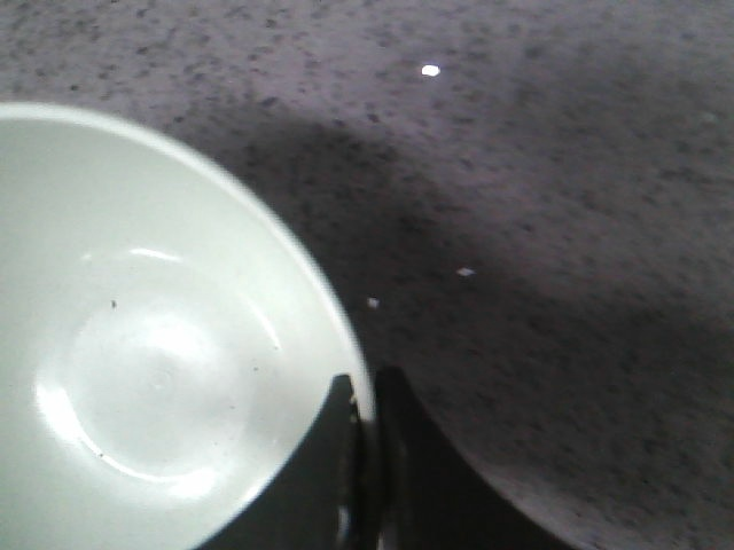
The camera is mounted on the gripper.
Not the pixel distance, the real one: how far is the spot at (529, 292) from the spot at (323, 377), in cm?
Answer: Around 7.5 cm
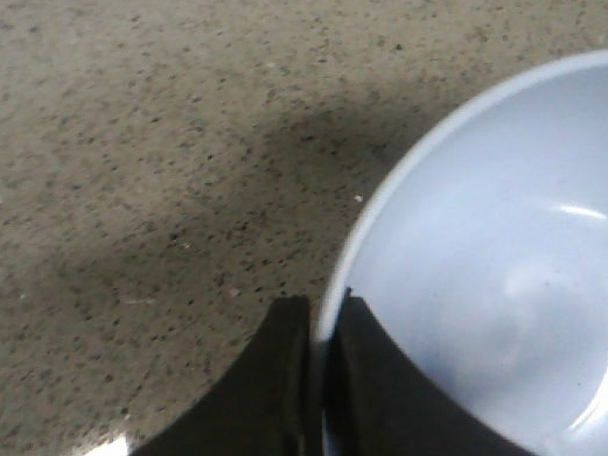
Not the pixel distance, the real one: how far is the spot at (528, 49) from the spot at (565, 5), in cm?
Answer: Around 3.3 cm
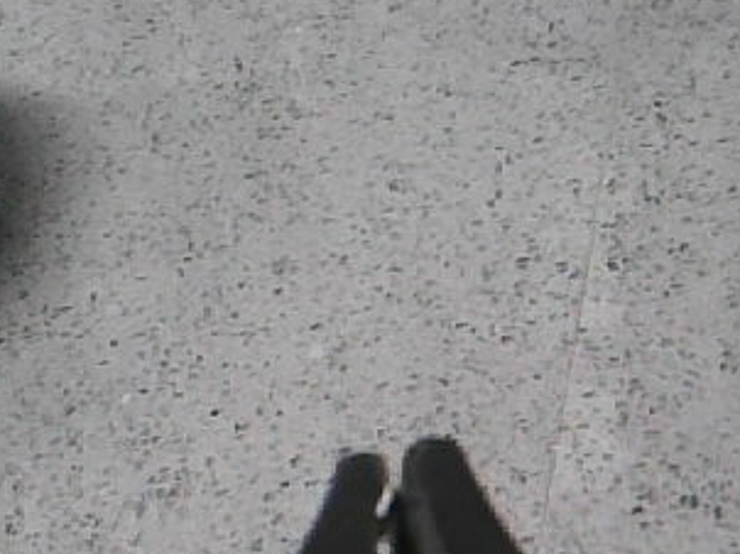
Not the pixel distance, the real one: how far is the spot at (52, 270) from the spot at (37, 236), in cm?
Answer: Around 1.5 cm
